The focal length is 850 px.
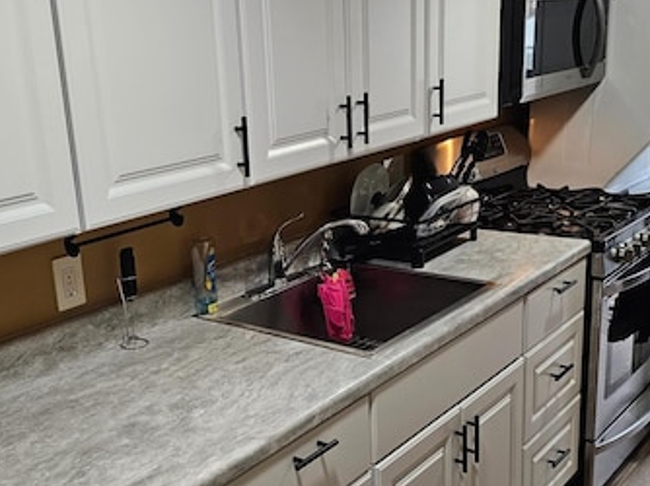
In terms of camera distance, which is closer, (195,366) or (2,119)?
(2,119)

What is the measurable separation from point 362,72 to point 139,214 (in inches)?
32.7

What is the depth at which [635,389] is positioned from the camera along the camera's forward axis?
3.15m

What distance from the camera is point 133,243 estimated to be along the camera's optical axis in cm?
208

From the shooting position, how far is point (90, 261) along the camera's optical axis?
6.48 feet

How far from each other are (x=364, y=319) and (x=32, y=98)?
1223 millimetres

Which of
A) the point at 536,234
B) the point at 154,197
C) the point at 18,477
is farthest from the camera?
the point at 536,234

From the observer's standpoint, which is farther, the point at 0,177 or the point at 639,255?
the point at 639,255

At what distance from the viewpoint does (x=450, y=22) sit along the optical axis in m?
2.58

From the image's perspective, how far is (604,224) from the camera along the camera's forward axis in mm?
2870

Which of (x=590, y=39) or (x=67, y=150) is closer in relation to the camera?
(x=67, y=150)

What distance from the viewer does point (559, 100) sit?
11.5 ft

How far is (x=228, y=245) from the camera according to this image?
2.36 metres

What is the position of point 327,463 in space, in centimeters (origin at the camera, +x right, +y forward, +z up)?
(1, 169, -45)

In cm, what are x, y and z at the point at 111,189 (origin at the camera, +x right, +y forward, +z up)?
(-41, 163, 10)

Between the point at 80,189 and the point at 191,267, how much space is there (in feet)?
2.28

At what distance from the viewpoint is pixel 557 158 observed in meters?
3.56

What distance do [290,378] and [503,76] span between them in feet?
5.01

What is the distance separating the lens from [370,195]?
2767 mm

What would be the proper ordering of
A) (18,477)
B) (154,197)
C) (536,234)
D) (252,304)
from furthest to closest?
(536,234) > (252,304) > (154,197) > (18,477)

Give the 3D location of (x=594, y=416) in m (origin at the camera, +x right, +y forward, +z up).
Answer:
(0.90, 2.87, -0.58)

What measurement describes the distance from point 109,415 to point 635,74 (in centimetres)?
251

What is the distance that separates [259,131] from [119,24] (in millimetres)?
458
